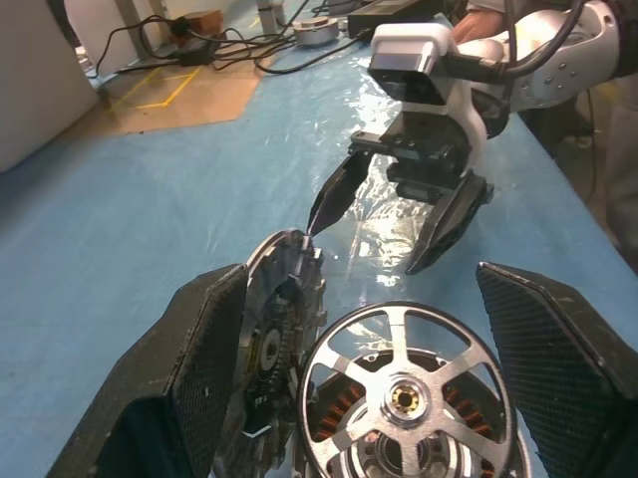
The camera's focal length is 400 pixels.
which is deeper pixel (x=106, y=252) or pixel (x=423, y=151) Pixel (x=106, y=252)
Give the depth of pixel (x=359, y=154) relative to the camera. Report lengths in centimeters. About 27.6 cm
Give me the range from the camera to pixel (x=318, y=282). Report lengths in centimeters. About 16.2 cm
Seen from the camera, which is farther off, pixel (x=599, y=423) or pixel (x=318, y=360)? Pixel (x=318, y=360)
